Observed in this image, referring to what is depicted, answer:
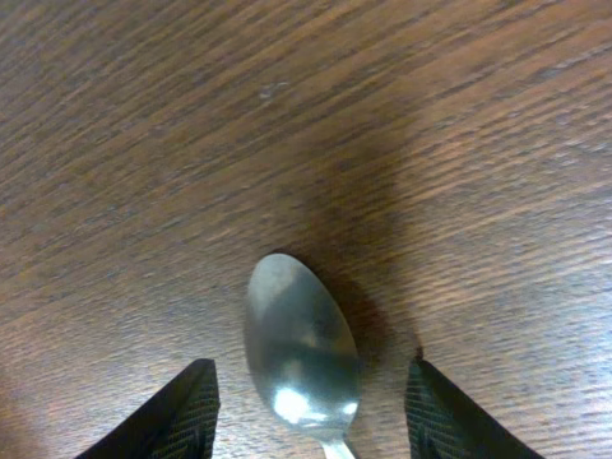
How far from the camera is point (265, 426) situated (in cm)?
11.4

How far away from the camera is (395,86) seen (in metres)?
0.08

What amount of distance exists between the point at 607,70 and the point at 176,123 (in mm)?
88

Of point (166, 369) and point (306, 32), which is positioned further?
point (166, 369)

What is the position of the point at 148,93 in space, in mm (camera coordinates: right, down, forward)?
(-38, -33, 99)

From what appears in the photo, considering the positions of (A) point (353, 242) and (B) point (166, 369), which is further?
(B) point (166, 369)

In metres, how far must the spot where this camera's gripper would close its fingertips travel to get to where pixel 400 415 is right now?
0.03

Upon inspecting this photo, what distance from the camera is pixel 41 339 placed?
5.17 inches

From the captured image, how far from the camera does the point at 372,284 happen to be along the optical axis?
0.09 m

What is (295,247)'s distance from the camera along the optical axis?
0.10 meters

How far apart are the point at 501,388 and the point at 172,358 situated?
3.36 inches

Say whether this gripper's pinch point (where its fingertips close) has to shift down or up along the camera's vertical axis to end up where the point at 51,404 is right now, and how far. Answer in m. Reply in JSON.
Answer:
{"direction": "down", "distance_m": 0.024}

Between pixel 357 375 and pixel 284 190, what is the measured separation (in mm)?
47

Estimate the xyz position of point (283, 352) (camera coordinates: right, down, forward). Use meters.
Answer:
(-0.005, 0.029, 0.097)

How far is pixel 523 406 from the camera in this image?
0.300 feet

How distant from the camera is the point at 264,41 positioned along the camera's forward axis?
8.8cm

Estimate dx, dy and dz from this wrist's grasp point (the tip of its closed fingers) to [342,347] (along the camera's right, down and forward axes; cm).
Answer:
(0.8, -0.7, 0.1)

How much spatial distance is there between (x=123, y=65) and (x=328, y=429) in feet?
0.33

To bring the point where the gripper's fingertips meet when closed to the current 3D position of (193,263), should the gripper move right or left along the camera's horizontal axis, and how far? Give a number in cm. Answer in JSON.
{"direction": "left", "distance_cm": 2.9}

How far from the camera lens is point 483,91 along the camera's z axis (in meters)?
0.08

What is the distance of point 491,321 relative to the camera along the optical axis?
8.9 cm

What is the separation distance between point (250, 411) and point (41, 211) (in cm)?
8.2

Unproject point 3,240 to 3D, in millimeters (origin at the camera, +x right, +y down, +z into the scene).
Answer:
(-92, 3, 125)
